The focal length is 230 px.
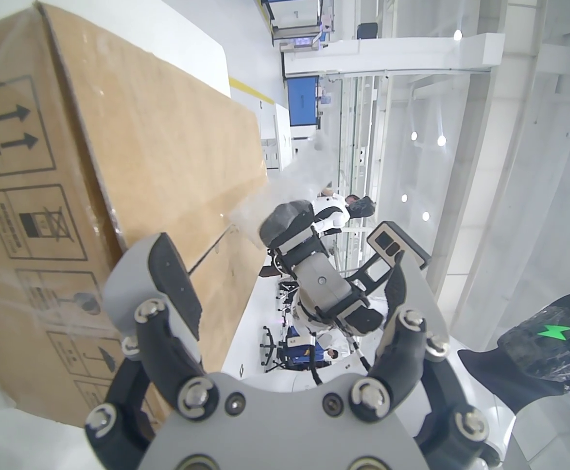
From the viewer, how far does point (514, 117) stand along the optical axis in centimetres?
386.0

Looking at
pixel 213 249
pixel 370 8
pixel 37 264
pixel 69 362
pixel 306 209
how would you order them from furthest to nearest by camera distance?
1. pixel 370 8
2. pixel 306 209
3. pixel 213 249
4. pixel 69 362
5. pixel 37 264

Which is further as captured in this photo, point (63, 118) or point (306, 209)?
point (306, 209)

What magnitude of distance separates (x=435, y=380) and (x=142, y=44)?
0.483m

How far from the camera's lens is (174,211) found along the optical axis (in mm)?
137

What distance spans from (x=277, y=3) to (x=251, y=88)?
1924 mm

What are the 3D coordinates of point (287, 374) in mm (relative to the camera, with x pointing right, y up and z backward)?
(7, -401, -649)

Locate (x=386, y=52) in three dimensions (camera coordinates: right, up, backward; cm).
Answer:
(213.4, 386.3, -477.9)

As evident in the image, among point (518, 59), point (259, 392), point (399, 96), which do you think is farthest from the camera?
point (399, 96)

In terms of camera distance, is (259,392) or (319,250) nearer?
(259,392)

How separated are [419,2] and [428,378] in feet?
22.839

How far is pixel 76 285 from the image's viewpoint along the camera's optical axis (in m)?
0.102

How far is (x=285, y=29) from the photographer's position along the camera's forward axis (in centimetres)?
467.9

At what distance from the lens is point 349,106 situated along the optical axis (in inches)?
246.02

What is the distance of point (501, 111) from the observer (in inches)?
152.14

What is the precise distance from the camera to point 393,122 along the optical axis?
5.875 metres

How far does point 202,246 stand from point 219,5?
10.265 feet

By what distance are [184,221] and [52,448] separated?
277mm

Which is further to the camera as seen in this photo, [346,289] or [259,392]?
[346,289]

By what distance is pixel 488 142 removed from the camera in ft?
13.543

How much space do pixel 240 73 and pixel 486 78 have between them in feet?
14.993

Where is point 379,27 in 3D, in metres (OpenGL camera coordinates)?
(2.086, 4.638, -4.978)

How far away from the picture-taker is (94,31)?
0.278ft
